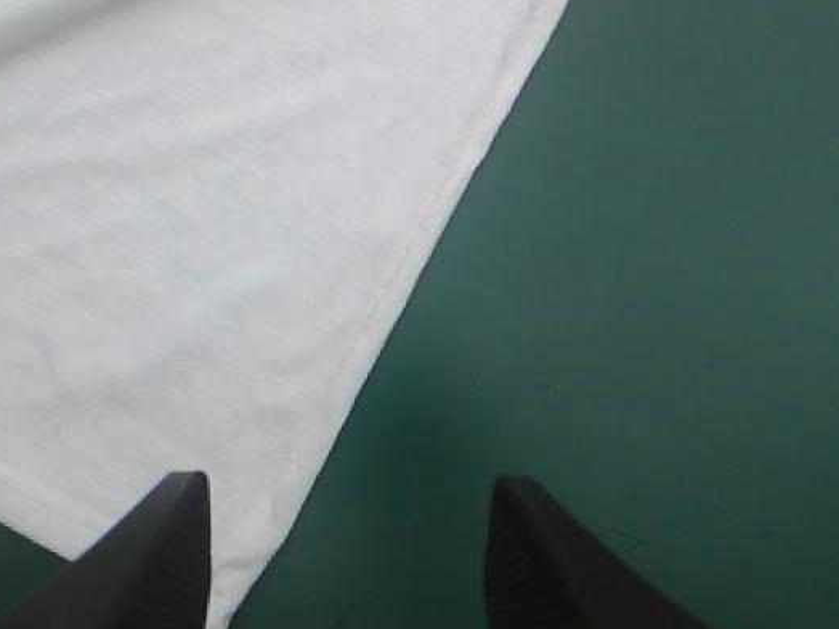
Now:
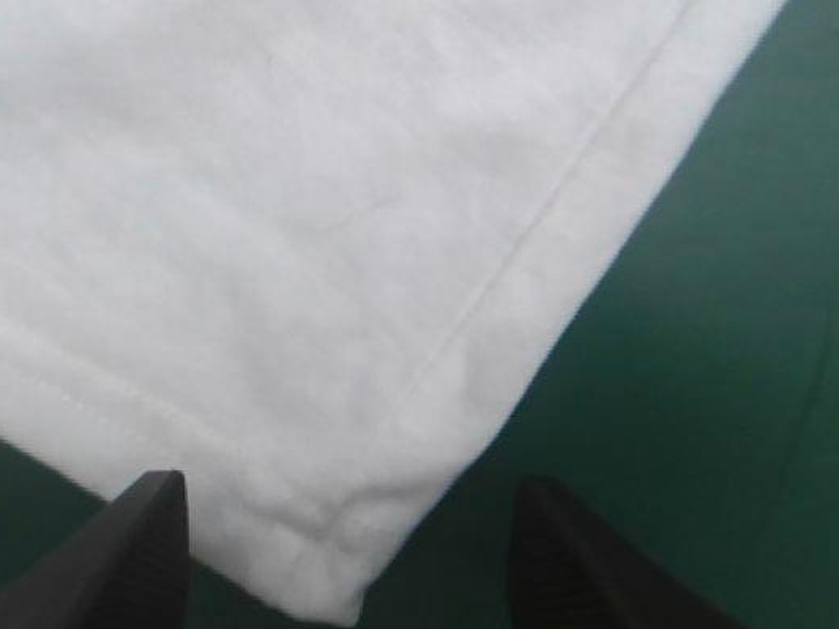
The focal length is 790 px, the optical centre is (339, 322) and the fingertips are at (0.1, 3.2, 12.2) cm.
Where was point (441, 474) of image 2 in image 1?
[262, 555]
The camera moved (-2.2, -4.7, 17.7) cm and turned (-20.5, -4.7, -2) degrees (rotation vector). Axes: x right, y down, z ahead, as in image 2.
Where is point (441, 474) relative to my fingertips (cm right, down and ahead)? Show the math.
Same point in image 1: (262, 555)
Lens distortion: small
Without the rotation = (262, 555) rotated by (20.5, 4.7, 2) degrees = (327, 264)
Shift in y = 264 - 474 = -210 px
Pixels from centre = 264 - 322 = -58 px
Depth = (focal length * move down - pixels from centre * move ahead) / shift = (790 * (-4.7) - (-58) * 17.7) / (-210) = (-3713 - (-1026.6)) / (-210) = -2686.4 / (-210) = 12.8 cm
Right of the camera = (x - centre x) * depth / focal length = (441 - 339) * 12.8 / 790 = 1.7 cm
Down from the camera = (y - centre y) * depth / focal length = (474 - 322) * 12.8 / 790 = 2.5 cm
Offset = (right, down, depth) - fingertips = (1.7, 2.5, 12.8) - (0.1, 3.2, 12.2) = (1.6, -0.7, 0.6) cm
Between the fingers? maybe
